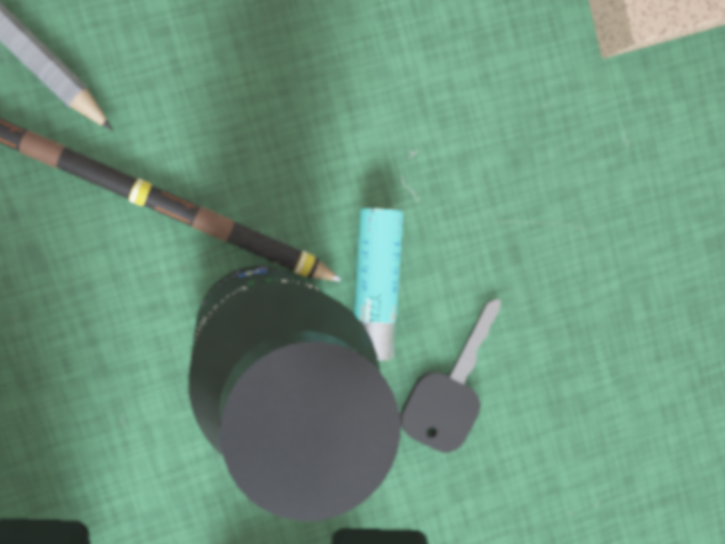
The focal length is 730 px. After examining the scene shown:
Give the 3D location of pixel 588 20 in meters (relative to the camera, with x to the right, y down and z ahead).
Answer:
(0.079, -0.088, 0.268)

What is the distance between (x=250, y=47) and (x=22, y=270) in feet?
0.344

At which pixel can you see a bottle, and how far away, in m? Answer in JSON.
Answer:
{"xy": [291, 395], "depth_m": 0.118}

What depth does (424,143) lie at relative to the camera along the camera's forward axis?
258 millimetres

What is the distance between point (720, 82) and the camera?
0.280 meters

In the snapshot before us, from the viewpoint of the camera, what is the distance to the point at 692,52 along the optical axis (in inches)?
10.89

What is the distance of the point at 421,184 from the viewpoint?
25.8 cm

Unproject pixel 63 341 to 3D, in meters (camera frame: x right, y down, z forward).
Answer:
(-0.099, 0.023, 0.236)

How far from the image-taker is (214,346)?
146 millimetres

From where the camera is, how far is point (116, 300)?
0.783 ft

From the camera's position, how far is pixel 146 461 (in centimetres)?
24.4

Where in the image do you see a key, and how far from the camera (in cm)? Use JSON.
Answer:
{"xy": [448, 395], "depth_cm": 26.1}

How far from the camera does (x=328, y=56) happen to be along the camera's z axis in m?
0.249

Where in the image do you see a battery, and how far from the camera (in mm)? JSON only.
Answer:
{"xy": [378, 275], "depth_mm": 242}

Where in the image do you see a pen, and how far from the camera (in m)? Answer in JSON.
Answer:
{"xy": [134, 189], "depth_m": 0.231}
